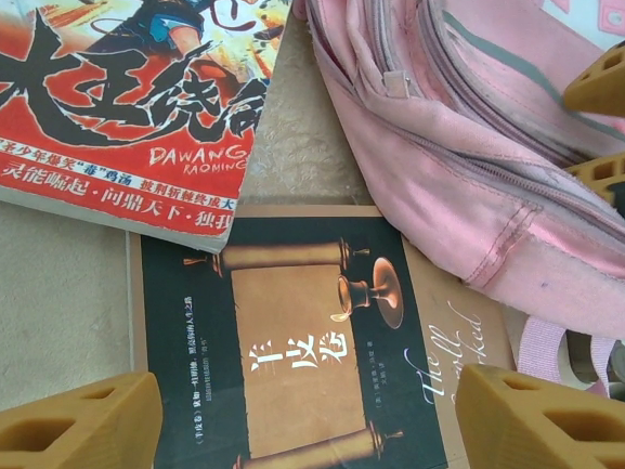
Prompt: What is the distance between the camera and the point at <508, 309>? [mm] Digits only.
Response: 263

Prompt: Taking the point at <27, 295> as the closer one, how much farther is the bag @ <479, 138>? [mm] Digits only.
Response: 30

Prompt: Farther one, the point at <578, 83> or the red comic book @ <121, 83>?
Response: point at <578, 83>

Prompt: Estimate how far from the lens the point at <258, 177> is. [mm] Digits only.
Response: 235

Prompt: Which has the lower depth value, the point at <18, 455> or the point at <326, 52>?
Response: point at <18, 455>

